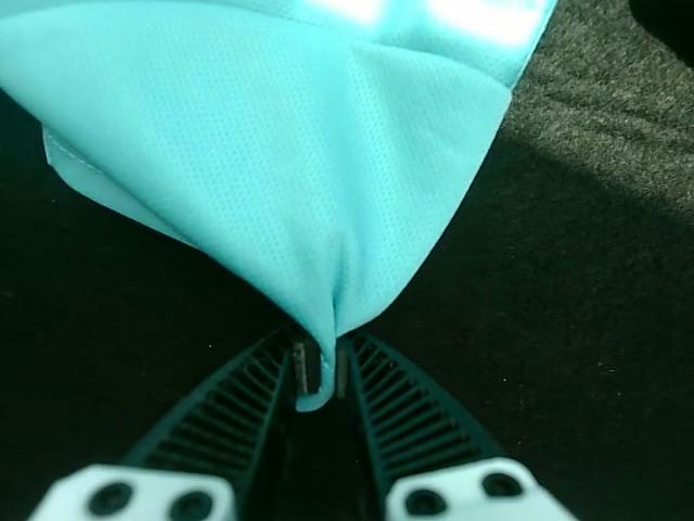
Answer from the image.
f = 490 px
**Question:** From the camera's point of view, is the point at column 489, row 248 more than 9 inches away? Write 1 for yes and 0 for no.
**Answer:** 0

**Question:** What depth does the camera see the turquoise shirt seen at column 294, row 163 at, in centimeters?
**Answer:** 12.9 centimeters.

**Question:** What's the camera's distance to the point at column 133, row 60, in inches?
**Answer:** 4.8 inches.

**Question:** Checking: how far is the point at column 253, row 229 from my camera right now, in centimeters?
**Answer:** 12.6 centimeters.

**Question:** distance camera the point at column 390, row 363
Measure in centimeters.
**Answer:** 11.3 centimeters.

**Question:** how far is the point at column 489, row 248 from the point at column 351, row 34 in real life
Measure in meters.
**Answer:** 0.082 meters.

